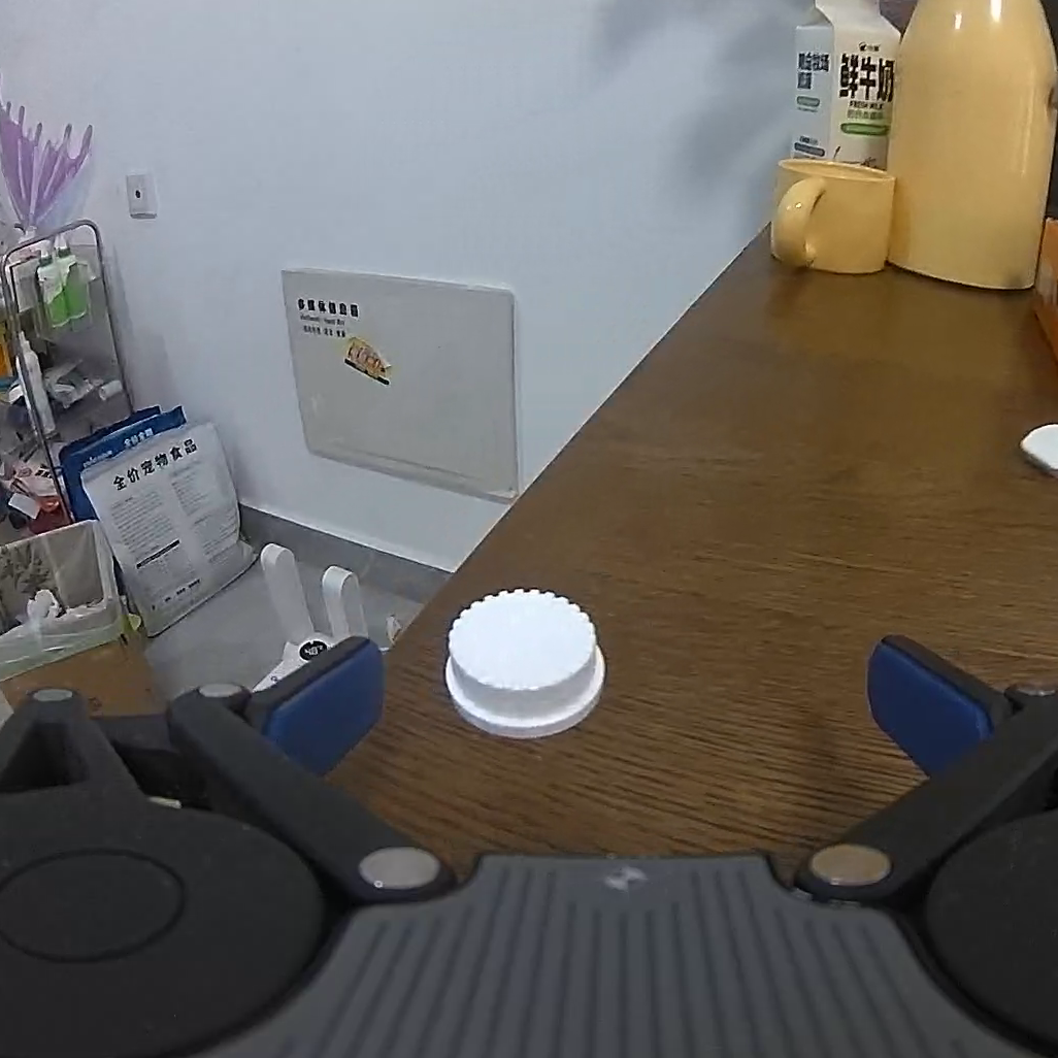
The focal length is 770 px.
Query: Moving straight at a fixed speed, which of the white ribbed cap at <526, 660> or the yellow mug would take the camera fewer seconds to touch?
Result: The white ribbed cap
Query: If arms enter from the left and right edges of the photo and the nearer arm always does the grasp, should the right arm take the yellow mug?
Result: Yes
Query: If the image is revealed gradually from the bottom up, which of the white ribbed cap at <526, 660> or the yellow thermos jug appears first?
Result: The white ribbed cap
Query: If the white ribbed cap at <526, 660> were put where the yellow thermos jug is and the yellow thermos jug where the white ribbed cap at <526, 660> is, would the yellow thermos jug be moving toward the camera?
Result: Yes
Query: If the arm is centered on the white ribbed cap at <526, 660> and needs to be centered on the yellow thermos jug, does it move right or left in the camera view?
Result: Right
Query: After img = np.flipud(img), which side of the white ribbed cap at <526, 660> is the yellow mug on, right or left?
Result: Right
